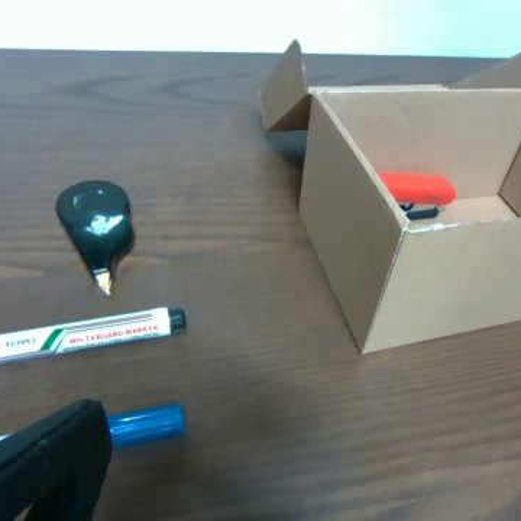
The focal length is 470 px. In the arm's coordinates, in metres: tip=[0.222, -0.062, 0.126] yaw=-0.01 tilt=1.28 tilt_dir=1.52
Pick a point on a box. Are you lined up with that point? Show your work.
Box: at (484, 277)
Where the gripper would land if lowered vertically: below the picture
Offset right in the picture ≈ 0.101 m
Offset up in the picture ≈ 0.135 m
Picture right, in the arm's axes = (cos(yaw), sin(yaw)) = (cos(-0.01), sin(-0.01)) = (1.000, -0.010)
Picture up, in the arm's axes = (-sin(yaw), cos(yaw)) = (0.010, 1.000)
Move = offset right × picture right + offset up × picture up = 0.101 × (1.000, -0.010) + 0.135 × (0.010, 1.000) = (0.102, 0.134) m
Goal = tip + move = (0.222, -0.062) + (0.102, 0.134) = (0.324, 0.072) m
Length of the move = √(0.102² + 0.134²) = 0.168 m
Lined up (within 0.02 m)? 0.168 ≥ 0.02, so no
